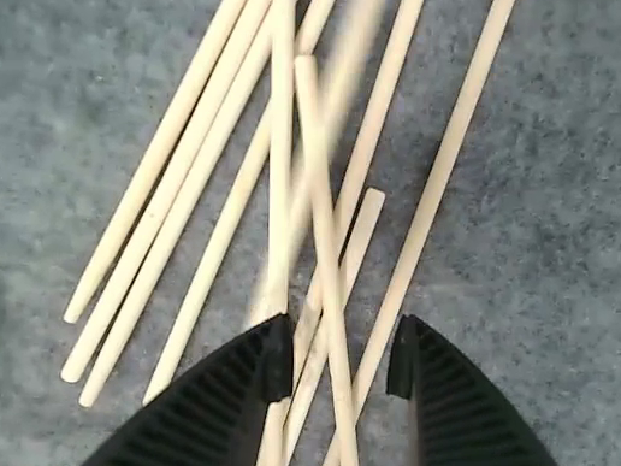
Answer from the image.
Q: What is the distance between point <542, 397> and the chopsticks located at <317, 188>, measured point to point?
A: Around 10.8 cm, point to point.
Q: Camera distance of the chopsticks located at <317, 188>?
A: Somewhere near 16.6 cm.
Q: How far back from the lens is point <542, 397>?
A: Approximately 18.8 cm.
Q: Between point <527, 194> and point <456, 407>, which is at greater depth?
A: I'd go with point <527, 194>.
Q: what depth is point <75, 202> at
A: About 16.6 cm.
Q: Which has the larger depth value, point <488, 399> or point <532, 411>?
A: That's point <532, 411>.
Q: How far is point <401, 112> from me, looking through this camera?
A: Roughly 16.5 cm.
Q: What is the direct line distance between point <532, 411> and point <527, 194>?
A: About 7.6 cm, straight-line.
